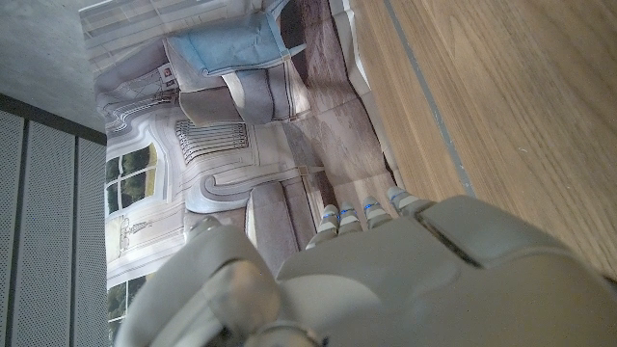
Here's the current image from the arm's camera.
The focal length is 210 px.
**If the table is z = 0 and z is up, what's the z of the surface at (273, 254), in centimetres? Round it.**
Its height is 34 centimeters.

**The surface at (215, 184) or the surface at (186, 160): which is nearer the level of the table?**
The surface at (215, 184) is lower.

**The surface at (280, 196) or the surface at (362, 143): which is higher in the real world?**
The surface at (280, 196) is higher.

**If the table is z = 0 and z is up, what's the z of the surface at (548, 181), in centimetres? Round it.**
It's 0 centimeters up.

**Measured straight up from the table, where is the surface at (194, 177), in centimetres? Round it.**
It's 51 centimeters up.

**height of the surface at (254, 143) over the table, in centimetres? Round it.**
It's 35 centimeters up.

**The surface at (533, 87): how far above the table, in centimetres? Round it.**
Its height is 0 centimeters.

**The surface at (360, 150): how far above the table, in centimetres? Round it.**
Its height is 8 centimeters.

